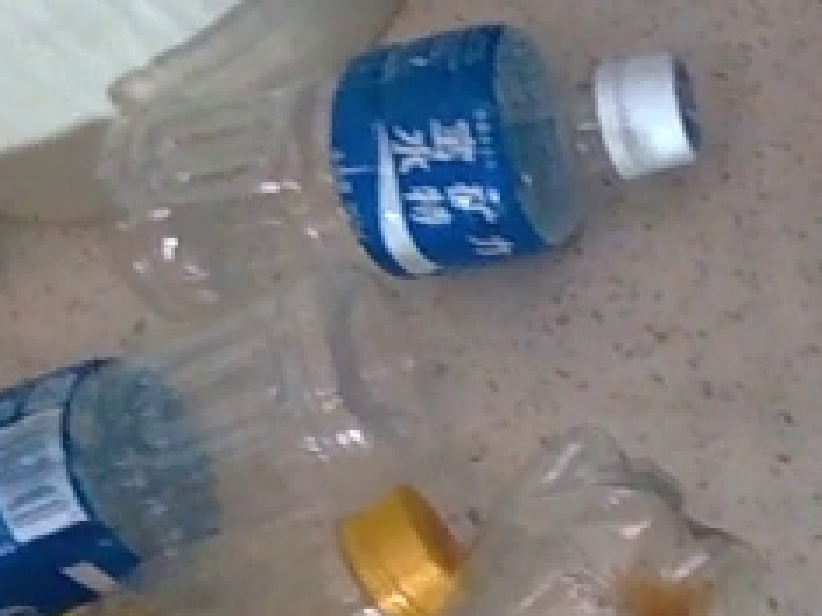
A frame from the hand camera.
Suppose wrapping paper unrolled sideways across the frame reached the blue-labelled bottle at [257, 418] first and the white cap at [648, 110] second. Which edge, right or left, did it start at?

left

Which would you need a bigger bag to carry, the blue-labelled bottle at [257, 418] or the white cap at [648, 110]?

the blue-labelled bottle

When sorting by increasing size, is it an error if the white cap at [648, 110] comes later than the blue-labelled bottle at [257, 418]?

yes

Pushed sideways the short way to the frame's border, which border does the white cap at [648, 110] hit, right or left?

right

With 12 o'clock as straight ahead, which is closer to the direction of the blue-labelled bottle at [257, 418] for a viewer in front of the camera looking back at it: 9 o'clock or 3 o'clock?

3 o'clock

